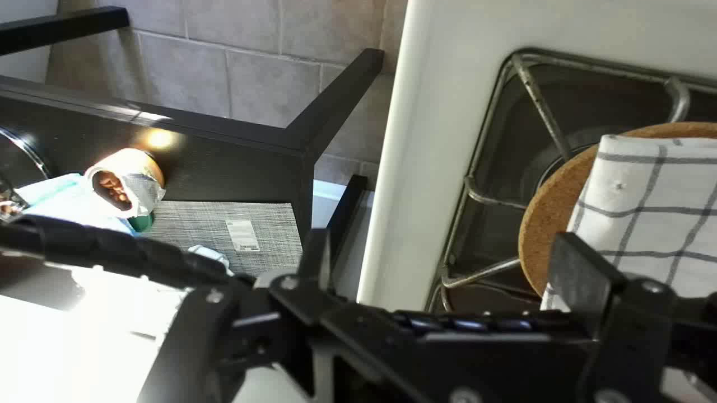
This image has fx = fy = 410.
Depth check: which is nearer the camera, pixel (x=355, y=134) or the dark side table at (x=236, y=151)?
The dark side table at (x=236, y=151)
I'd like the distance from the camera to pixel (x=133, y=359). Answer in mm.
845 mm
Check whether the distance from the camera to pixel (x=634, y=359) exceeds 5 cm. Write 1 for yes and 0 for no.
1
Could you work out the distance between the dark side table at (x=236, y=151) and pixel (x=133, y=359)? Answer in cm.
55.3 cm
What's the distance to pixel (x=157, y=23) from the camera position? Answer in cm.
131.2 cm
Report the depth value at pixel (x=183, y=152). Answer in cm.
60.6 cm
